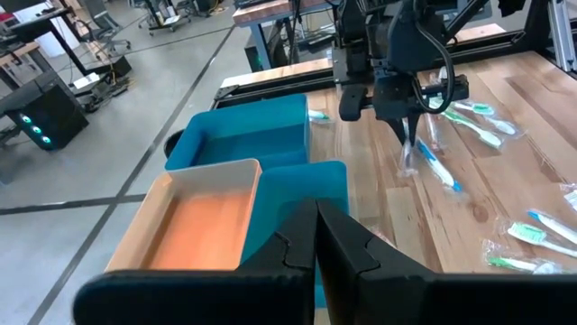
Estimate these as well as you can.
the toothbrush @ 535,215 horizontal side vs hand: right
fingertips to the toothbrush @ 535,215 along approach axis: 21.1 centimeters
